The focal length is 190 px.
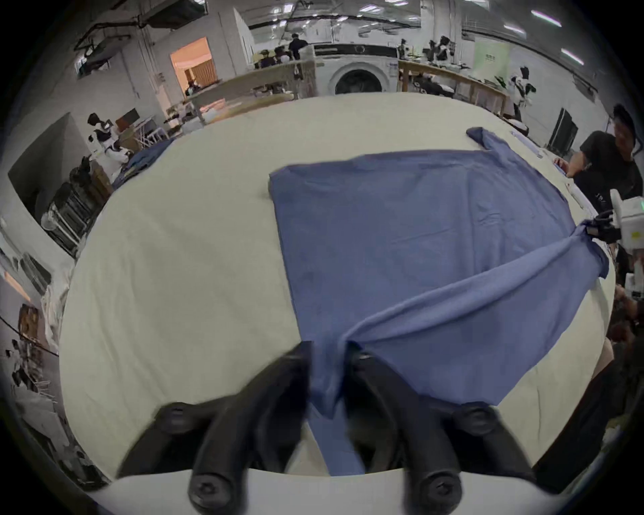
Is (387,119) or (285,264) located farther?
(387,119)

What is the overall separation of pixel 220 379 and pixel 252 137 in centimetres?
48.2

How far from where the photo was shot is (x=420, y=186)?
21.6 centimetres

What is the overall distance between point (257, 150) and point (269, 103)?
127.2cm

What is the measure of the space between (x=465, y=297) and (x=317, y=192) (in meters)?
0.200

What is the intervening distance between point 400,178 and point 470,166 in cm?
16.5

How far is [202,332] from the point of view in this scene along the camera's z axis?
6.00 inches

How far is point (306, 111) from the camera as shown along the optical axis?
47.0 centimetres

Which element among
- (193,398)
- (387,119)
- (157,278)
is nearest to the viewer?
(193,398)

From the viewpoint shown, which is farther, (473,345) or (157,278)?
(157,278)

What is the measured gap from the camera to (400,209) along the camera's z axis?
0.663ft

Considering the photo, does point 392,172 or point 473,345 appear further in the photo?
point 392,172

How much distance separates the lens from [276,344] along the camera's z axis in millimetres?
145

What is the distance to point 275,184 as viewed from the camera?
0.772 ft

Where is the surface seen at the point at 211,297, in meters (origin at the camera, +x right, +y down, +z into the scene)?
(-0.113, 0.040, 0.172)

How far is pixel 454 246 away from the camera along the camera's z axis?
0.170 metres

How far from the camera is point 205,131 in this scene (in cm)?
52.1

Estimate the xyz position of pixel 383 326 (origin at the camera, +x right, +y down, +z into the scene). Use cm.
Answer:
(5.0, 5.6, 14.6)

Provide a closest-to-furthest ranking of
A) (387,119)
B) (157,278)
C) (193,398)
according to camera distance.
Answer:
(193,398) → (157,278) → (387,119)

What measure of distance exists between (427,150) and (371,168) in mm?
140

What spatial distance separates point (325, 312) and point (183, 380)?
157mm

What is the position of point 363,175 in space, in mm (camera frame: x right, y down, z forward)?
(54, -108, 232)

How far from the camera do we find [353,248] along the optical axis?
0.174 metres
